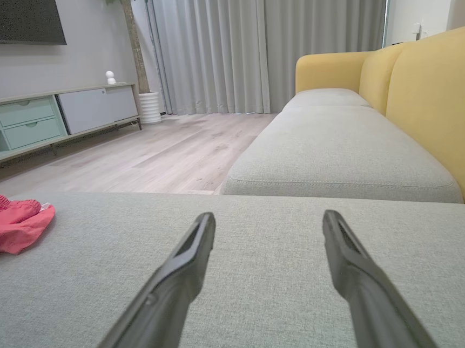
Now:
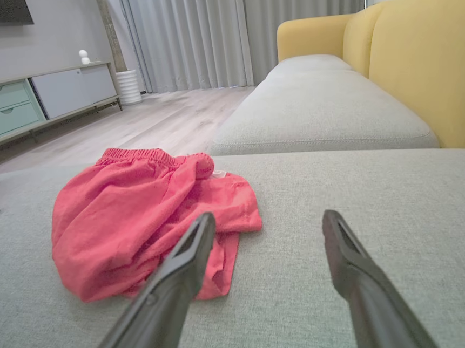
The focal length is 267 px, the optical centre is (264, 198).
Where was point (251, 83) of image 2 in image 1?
[268, 111]
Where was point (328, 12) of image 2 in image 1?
[347, 45]
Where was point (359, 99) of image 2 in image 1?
[379, 141]
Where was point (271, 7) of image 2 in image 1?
[292, 40]
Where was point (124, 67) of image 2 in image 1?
[147, 89]
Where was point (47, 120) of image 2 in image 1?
[69, 135]
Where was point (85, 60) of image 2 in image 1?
[111, 81]
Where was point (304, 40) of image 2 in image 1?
[322, 73]
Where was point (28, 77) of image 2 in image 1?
[55, 94]
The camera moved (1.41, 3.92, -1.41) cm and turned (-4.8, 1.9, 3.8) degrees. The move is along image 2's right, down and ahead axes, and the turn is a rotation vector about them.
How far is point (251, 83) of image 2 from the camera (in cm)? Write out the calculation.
Same point in image 1: (268, 111)
Lens distortion: small
Without the rotation = (268, 111) rotated by (4.8, -1.9, -3.8) degrees = (252, 86)
Shift in y = 86 − 83 = 3 px, too small to triangulate
Depth by eye ≈ 347.0 cm
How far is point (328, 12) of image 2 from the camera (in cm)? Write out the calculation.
Same point in image 1: (347, 45)
Lens distortion: small
Without the rotation = (347, 45) rotated by (4.8, -1.9, -3.8) degrees = (330, 10)
Shift in x = 330 − 328 = 2 px, too small to triangulate
Depth by eye ≈ 303.6 cm
